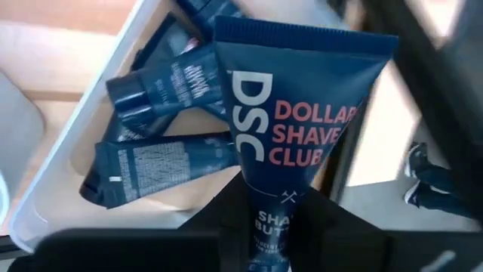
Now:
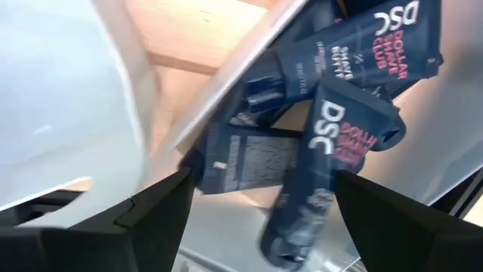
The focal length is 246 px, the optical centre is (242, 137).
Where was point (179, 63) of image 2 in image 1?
[60, 97]
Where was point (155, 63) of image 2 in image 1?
[34, 100]
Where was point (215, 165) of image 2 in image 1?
[110, 179]
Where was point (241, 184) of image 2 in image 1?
[140, 191]
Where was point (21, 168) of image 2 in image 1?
out of view
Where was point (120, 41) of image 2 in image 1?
out of view
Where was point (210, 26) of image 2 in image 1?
[81, 60]
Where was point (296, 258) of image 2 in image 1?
hidden
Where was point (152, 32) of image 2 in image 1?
[24, 73]
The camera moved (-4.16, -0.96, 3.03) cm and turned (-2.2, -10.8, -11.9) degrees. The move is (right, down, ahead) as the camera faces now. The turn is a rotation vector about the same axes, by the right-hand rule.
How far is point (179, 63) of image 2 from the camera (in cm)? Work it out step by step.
In image 1: (60, 97)
Lens distortion: small
With the camera's turn undone = (60, 97) rotated by (2.2, 10.8, 11.9) degrees = (133, 63)
Disparity in x = 133 - 179 = -46 px
Pixels from centre = 133 - 242 = -109 px
Depth = (focal length * move right - pixels from centre * move ahead) / disparity = (246 * (-4.16) - (-109) * 3.03) / (-46) = (-1023.36 - (-330.27)) / (-46) = -693.09 / (-46) = 15.1 cm
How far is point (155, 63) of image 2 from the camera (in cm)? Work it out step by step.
In image 1: (34, 100)
Lens distortion: small
With the camera's turn undone = (34, 100) rotated by (2.2, 10.8, 11.9) degrees = (113, 62)
Disparity in x = 113 - 155 = -42 px
Pixels from centre = 113 - 242 = -129 px
Depth = (focal length * move right - pixels from centre * move ahead) / disparity = (246 * (-4.16) - (-129) * 3.03) / (-42) = (-1023.36 - (-390.87)) / (-42) = -632.49 / (-42) = 15.1 cm
